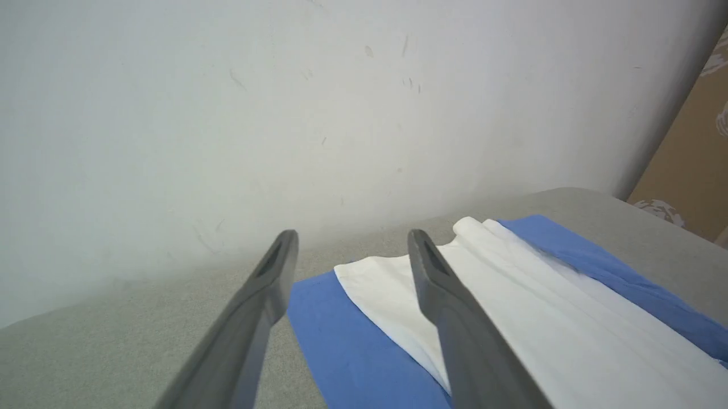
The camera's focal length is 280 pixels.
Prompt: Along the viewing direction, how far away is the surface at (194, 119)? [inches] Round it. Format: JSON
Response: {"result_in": 15}

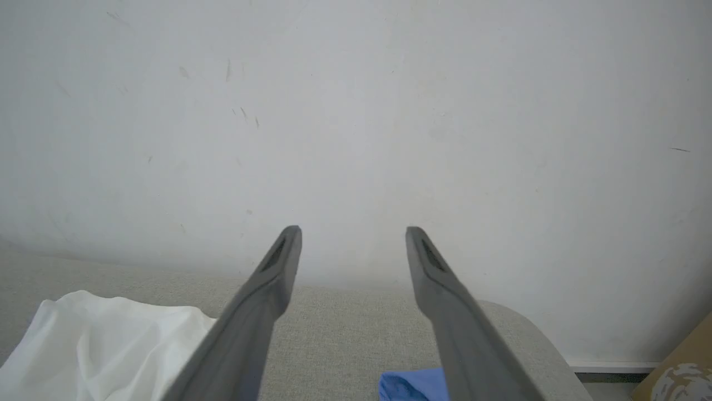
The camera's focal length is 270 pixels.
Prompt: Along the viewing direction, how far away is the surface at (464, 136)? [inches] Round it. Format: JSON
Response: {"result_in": 15}

